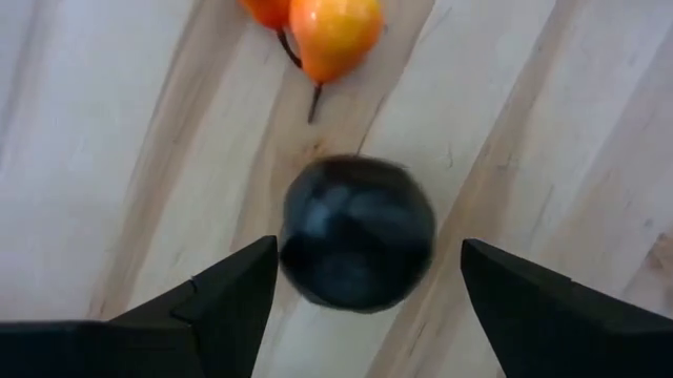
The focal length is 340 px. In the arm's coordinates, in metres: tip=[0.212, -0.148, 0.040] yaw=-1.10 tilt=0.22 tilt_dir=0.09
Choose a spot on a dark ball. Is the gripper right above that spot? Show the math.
Dark ball: at (358, 233)
Going straight down, the gripper lands at: (371, 251)
Gap right in the picture ≈ -0.006 m
Gap up in the picture ≈ 0.011 m
Picture right, in the arm's axes = (cos(yaw), sin(yaw)) = (cos(-1.10), sin(-1.10)) = (0.454, -0.891)
Picture up, in the arm's axes = (-sin(yaw), cos(yaw)) = (0.891, 0.454)
Move = gap right · picture right + gap up · picture up = -0.006 · (0.454, -0.891) + 0.011 · (0.891, 0.454) = (0.007, 0.010) m
Target = tip + move = (0.212, -0.148) + (0.007, 0.010) = (0.219, -0.138) m
Length of the move = √(0.007² + 0.010²) = 0.012 m
Lined up (within 0.02 m)? 0.012 < 0.02, so yes
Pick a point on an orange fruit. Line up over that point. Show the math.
Orange fruit: at (335, 34)
Going straight down, the gripper lands at: (371, 251)
Gap right in the picture ≈ -0.011 m
Gap up in the picture ≈ 0.067 m
Picture right, in the arm's axes = (cos(yaw), sin(yaw)) = (cos(-1.10), sin(-1.10)) = (0.454, -0.891)
Picture up, in the arm's axes = (-sin(yaw), cos(yaw)) = (0.891, 0.454)
Move = gap right · picture right + gap up · picture up = -0.011 · (0.454, -0.891) + 0.067 · (0.891, 0.454) = (0.055, 0.040) m
Target = tip + move = (0.212, -0.148) + (0.055, 0.040) = (0.267, -0.108) m
Length of the move = √(0.055² + 0.040²) = 0.068 m
Lined up before the move (within 0.02 m)? 0.068 ≥ 0.02, so no
